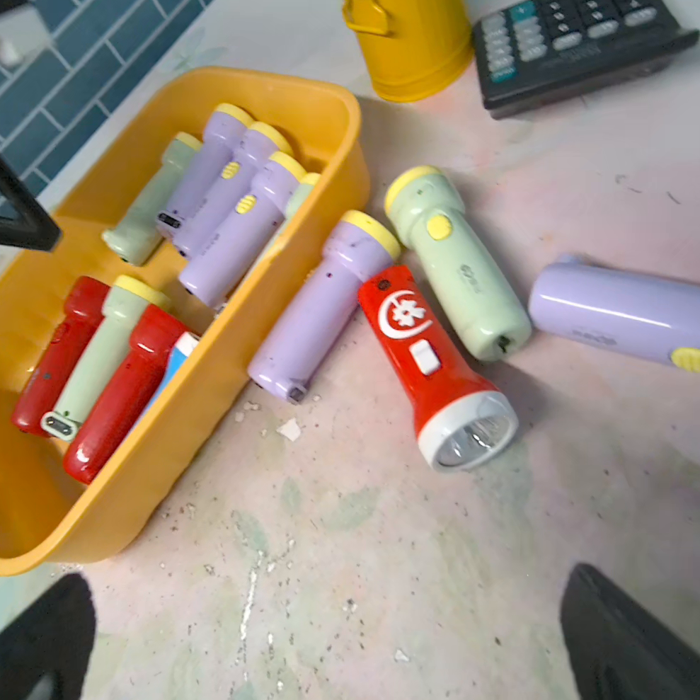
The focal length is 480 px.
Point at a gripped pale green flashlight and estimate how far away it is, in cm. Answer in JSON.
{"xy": [423, 204], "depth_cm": 29.5}
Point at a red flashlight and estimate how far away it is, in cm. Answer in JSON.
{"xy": [83, 302], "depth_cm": 38.3}
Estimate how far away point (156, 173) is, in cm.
44.2
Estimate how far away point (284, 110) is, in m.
0.389
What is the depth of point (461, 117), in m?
0.378
